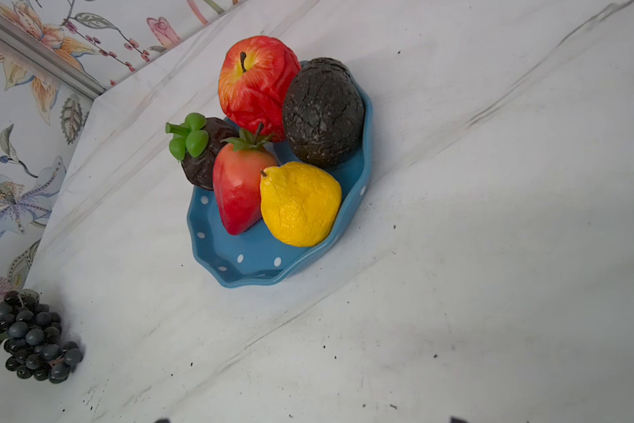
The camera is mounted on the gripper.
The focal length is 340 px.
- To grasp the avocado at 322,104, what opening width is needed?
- 5.6 centimeters
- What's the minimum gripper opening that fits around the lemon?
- 5.3 centimeters
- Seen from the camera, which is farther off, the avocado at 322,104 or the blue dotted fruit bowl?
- the blue dotted fruit bowl
